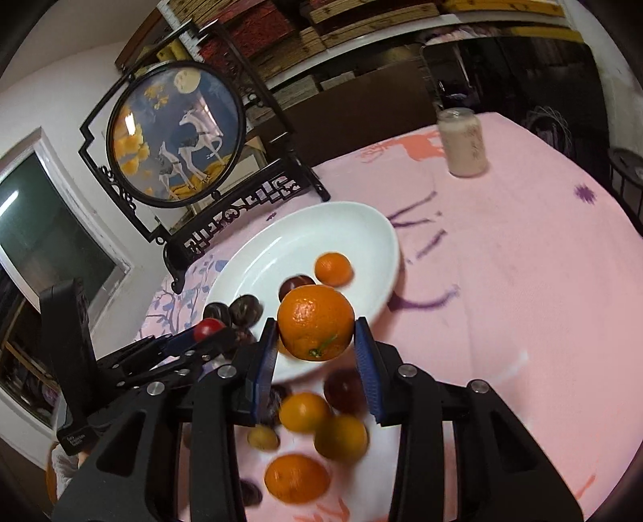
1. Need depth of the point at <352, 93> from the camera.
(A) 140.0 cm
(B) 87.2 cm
(B)
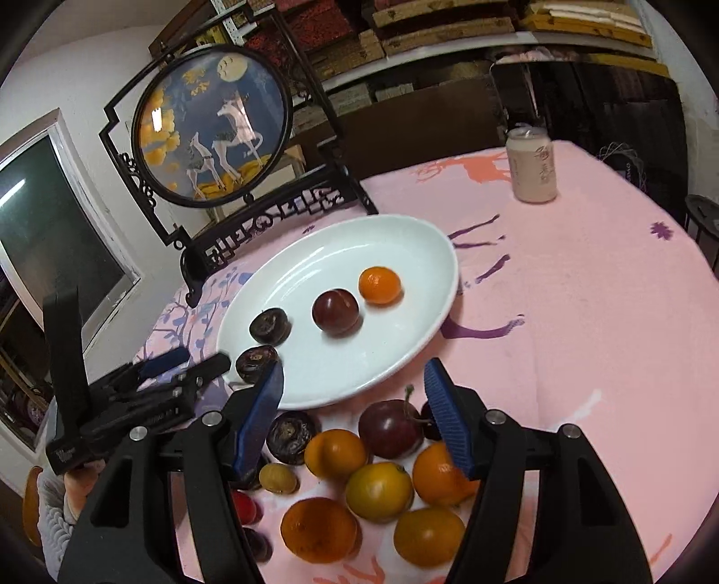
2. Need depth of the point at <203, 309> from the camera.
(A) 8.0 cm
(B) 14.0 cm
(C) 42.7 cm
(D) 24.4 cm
(C)
